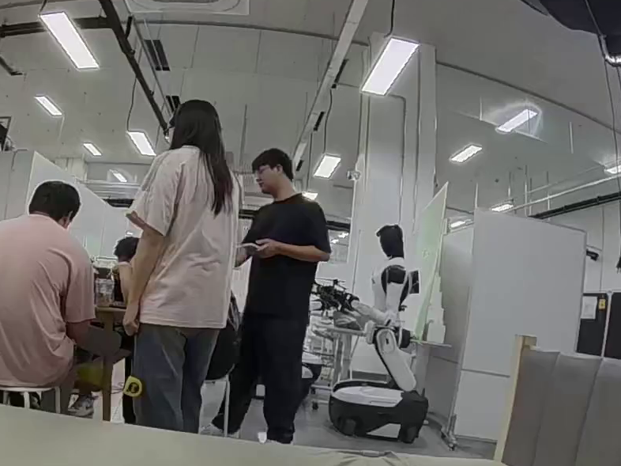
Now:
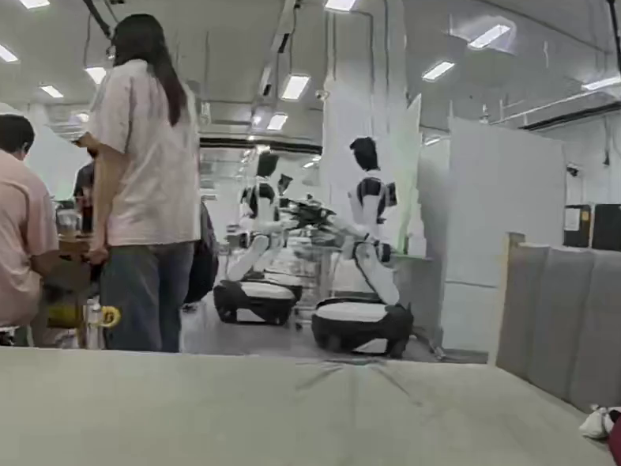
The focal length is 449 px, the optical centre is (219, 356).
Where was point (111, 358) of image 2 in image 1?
[139, 435]
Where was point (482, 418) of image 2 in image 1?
out of view
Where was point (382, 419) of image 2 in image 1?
out of view
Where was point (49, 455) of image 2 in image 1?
out of view
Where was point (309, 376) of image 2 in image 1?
out of view
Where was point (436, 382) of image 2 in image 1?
out of view
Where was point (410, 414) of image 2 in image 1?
out of view
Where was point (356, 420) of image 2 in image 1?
out of view
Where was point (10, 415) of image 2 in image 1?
out of view
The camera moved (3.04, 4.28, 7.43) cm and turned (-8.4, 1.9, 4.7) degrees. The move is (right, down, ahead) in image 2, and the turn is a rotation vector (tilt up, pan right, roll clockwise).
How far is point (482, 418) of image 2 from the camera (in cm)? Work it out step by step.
Match in image 1: out of view, so can't triangulate
Depth ≈ 73.6 cm
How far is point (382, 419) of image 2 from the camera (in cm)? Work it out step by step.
Match in image 1: out of view, so can't triangulate
Depth ≈ 73.4 cm
